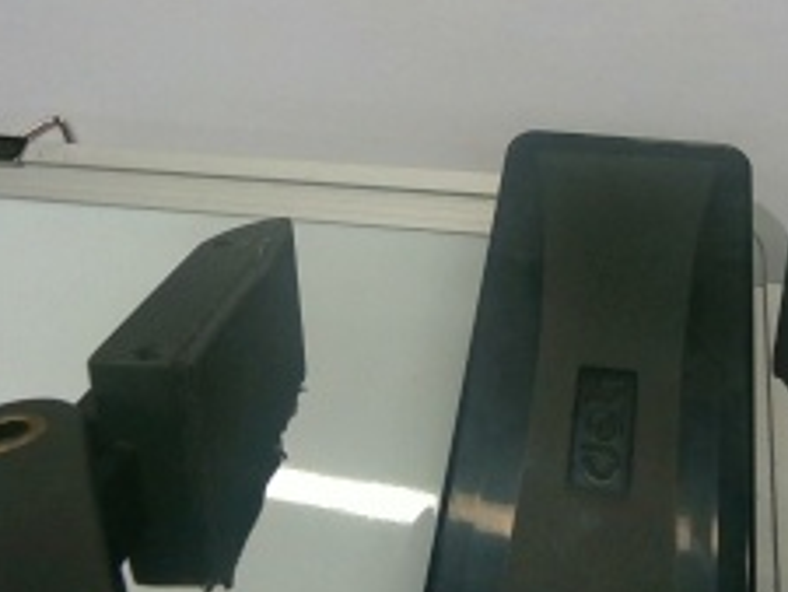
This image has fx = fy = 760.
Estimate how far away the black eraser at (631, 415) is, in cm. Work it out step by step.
Real size ≈ 5.0 cm
Opposite edges: (457, 415), (754, 415)
Size in the image = 754 - 457 = 297 px
Distance from the camera = focal length × real size / size in the image = 760 × 5.0 / 297 = 12.8 cm
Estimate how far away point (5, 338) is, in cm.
17.6
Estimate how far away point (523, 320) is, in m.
0.137
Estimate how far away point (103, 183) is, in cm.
19.6
